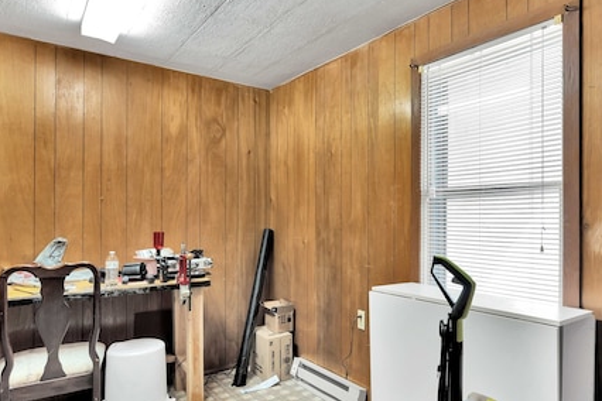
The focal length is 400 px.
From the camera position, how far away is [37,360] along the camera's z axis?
254cm

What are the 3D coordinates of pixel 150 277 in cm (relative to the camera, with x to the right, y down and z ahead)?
(-105, 56, 306)

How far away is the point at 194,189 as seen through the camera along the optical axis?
3.66 metres

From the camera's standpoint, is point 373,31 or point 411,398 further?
point 373,31

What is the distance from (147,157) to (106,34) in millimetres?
951

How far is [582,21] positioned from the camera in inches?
63.5

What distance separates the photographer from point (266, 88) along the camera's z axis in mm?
3987

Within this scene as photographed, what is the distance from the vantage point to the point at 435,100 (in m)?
2.35

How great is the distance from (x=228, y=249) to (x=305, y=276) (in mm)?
787

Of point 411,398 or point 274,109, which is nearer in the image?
point 411,398

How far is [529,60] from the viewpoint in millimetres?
1833

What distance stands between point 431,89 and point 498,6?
0.56 meters

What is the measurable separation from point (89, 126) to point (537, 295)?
3.24 m

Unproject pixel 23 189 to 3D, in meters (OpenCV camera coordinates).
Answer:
(-1.87, -0.06, 3.08)

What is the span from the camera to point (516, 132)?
1.89m

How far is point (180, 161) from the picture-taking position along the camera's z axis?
360 centimetres

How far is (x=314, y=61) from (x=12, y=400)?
286 cm

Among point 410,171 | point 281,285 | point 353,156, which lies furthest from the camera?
point 281,285

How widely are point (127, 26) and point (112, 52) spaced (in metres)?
0.58

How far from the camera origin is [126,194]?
11.1 feet

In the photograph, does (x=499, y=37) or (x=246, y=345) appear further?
(x=246, y=345)

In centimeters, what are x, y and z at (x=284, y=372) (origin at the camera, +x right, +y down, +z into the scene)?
(-12, 143, 336)

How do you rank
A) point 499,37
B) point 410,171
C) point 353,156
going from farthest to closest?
point 353,156 > point 410,171 > point 499,37
